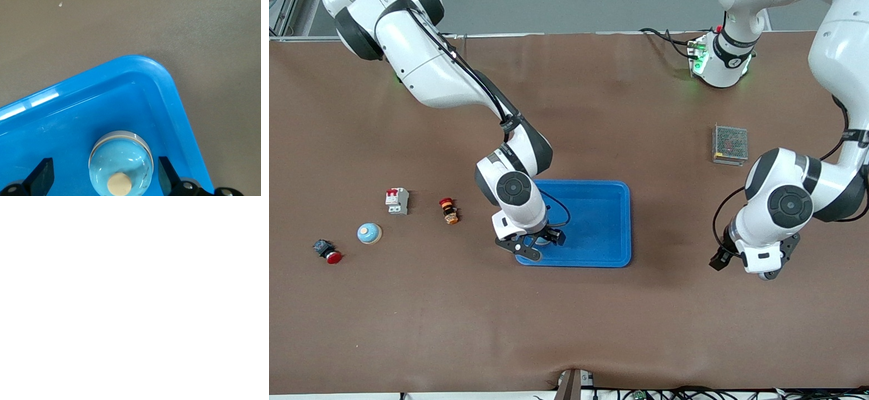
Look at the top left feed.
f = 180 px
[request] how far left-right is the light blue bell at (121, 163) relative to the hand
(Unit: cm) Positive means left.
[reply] -1.4
